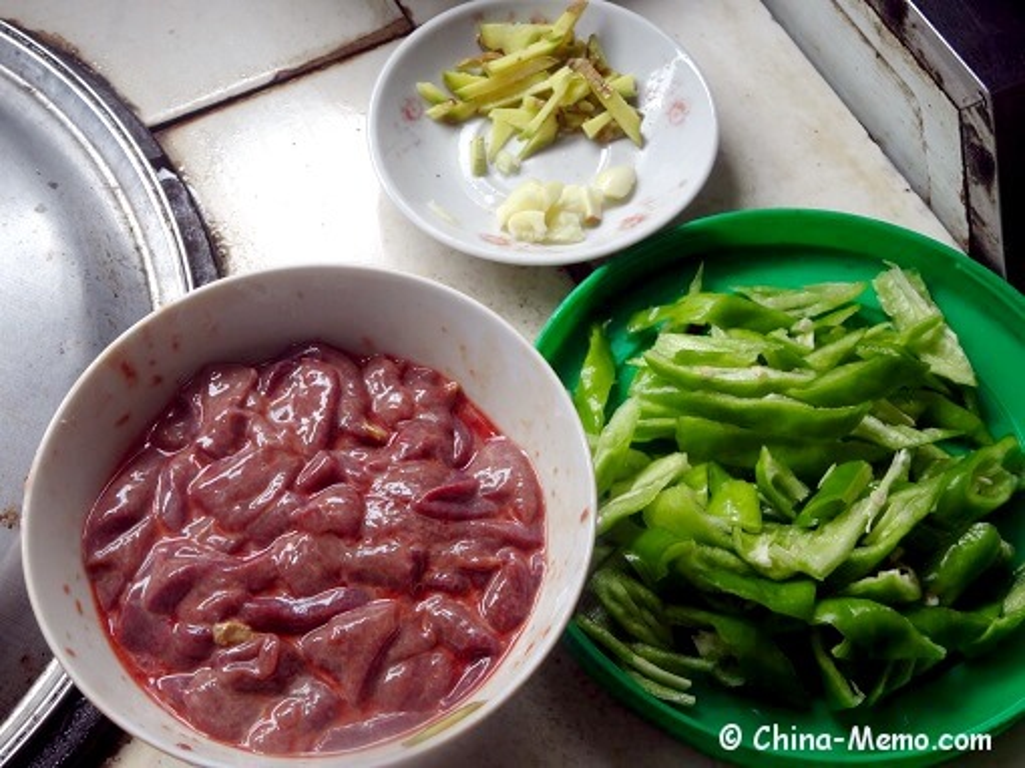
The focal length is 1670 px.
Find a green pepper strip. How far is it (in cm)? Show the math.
Pixel: (762, 413)
Edges: (646, 401), (859, 423)
Size in the image = √((859 - 646)² + (423 - 401)²) = 214 px
Actual size ≈ 6.5 cm
Depth = focal length × actual size / size in the image = 1670 × 6.5 / 214 = 50.7 cm
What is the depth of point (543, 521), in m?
0.461
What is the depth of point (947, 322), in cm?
55.6
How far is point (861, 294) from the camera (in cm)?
56.6
